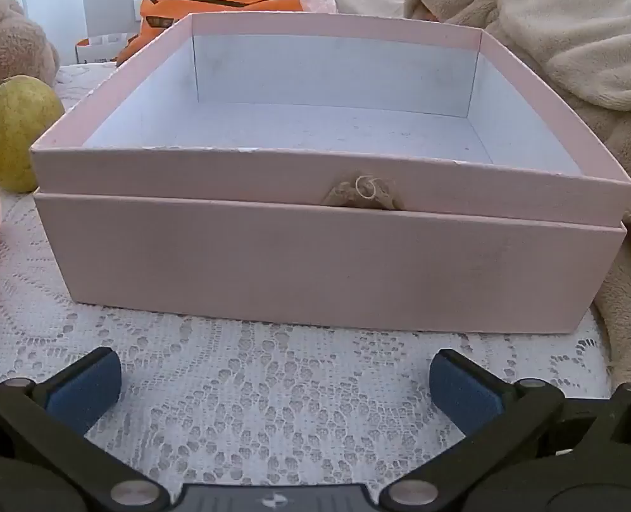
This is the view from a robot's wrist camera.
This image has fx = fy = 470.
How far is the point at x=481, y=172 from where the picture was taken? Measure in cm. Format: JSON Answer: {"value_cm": 12.9}
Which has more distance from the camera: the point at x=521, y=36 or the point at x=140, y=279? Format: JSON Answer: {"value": "point at x=521, y=36"}
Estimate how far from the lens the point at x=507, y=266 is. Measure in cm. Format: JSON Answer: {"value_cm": 14.6}
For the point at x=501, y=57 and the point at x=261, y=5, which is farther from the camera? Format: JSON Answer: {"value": "point at x=261, y=5"}
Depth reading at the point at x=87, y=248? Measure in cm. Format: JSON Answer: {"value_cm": 14.6}
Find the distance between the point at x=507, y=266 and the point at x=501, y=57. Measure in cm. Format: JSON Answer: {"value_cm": 15.2}
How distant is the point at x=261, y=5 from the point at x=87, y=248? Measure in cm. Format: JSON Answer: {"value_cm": 24.9}
